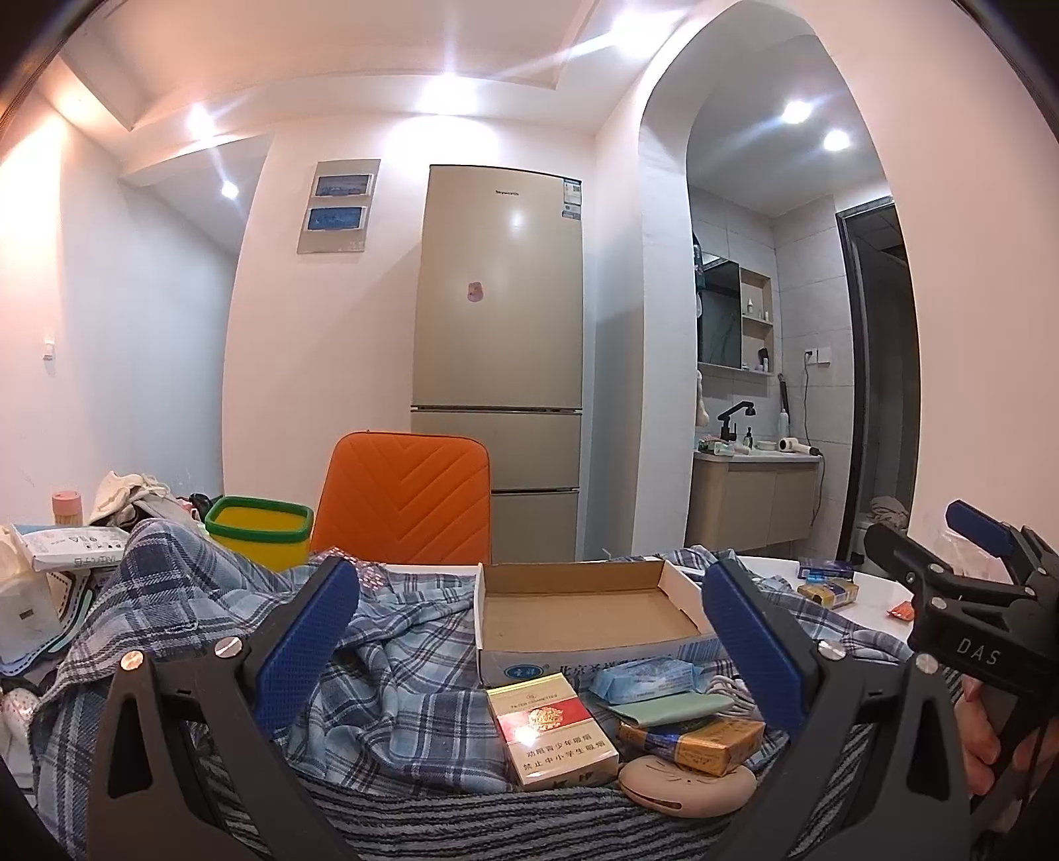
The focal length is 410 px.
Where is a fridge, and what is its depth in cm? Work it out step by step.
Position in the image: (496, 357)
Opposite edges: (412, 360), (583, 367)
Size in pixels = √((583 - 412)² + (367 - 360)²) = 171 px
Real size ≈ 52.3 cm
Distance from the camera = focal length · real size / size in pixels = 410 · 52.3 / 171 = 125.4 cm
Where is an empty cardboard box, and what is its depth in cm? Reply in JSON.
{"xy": [584, 614], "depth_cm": 43.1}
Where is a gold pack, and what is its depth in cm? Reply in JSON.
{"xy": [701, 744], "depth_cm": 16.9}
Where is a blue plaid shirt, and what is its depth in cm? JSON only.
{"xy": [403, 675], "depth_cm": 28.7}
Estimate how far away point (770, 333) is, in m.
1.999
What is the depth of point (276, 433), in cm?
151.6
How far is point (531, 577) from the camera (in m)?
0.477
